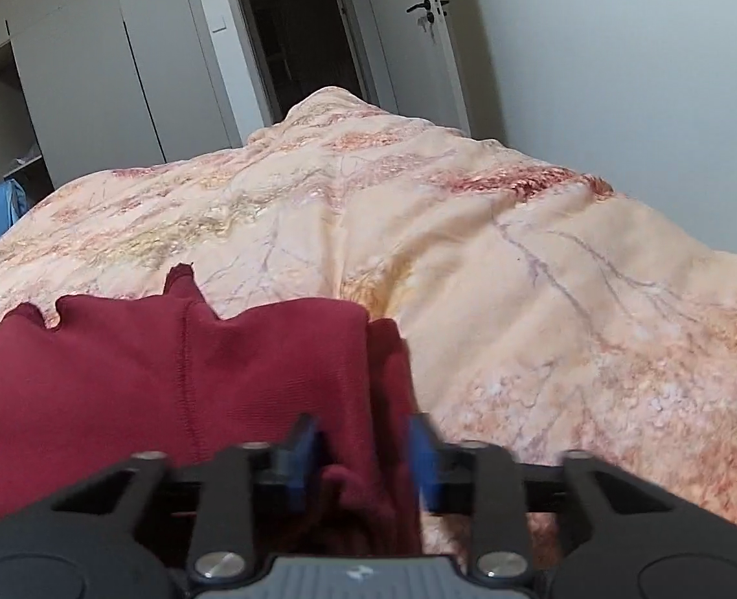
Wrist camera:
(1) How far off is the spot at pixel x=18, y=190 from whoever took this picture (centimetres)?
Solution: Maybe 222.4 centimetres.
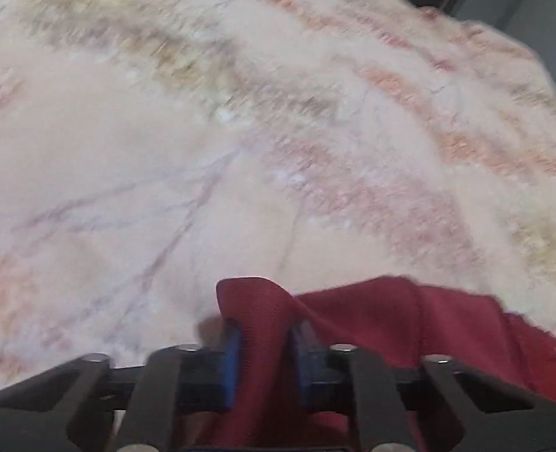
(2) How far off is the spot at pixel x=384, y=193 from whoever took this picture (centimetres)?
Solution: Maybe 28.7 centimetres.
